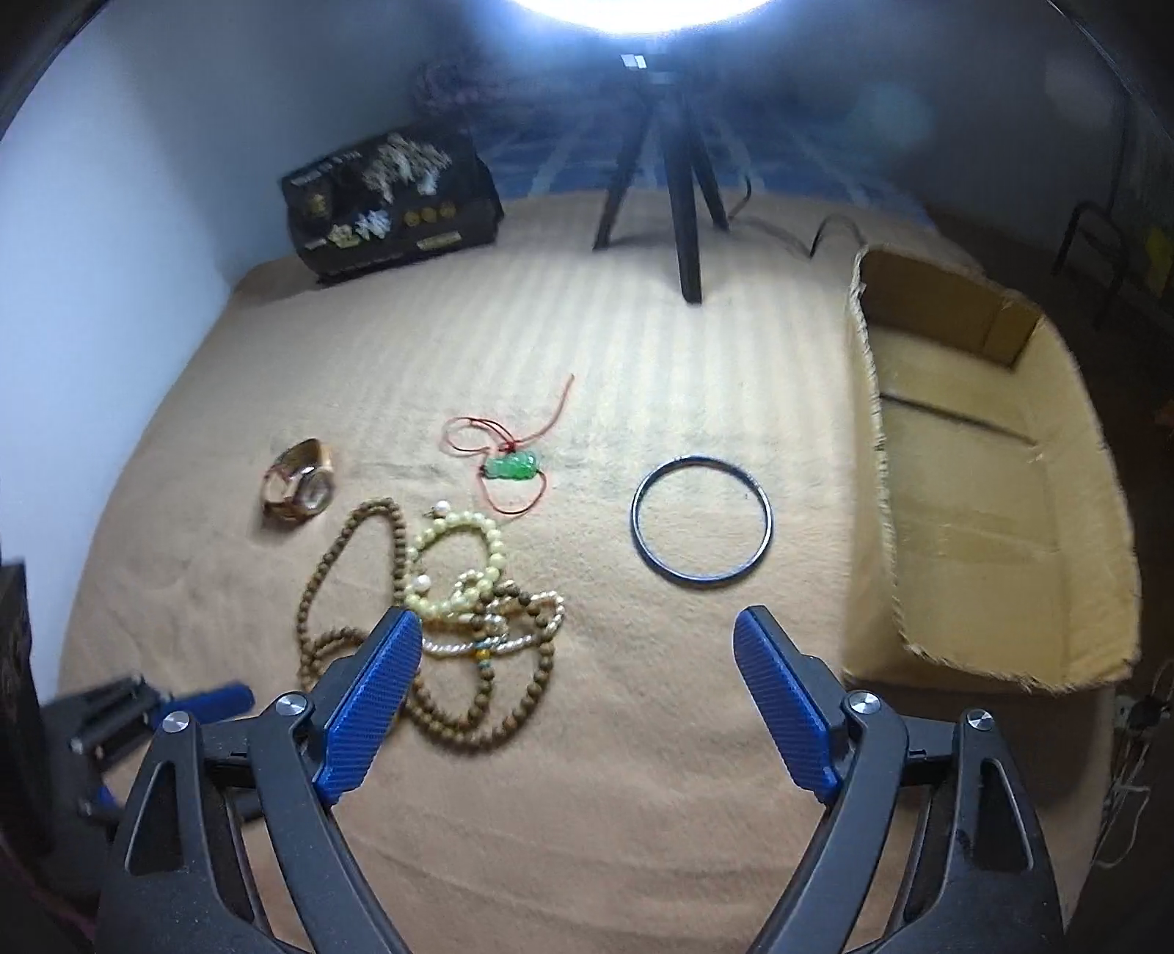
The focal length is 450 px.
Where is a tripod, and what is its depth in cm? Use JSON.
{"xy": [674, 117], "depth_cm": 23.7}
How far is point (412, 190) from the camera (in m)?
0.364
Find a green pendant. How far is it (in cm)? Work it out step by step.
Location: (519, 465)
Edges: (483, 465), (538, 465)
Size in the image = 538 − 483 = 55 px
True size ≈ 3.2 cm
Depth = focal length × true size ÷ size in the image = 450 × 3.2 ÷ 55 = 26.2 cm
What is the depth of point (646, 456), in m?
0.241
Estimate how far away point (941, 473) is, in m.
0.195
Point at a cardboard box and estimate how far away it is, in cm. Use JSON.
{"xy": [952, 481], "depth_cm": 19.1}
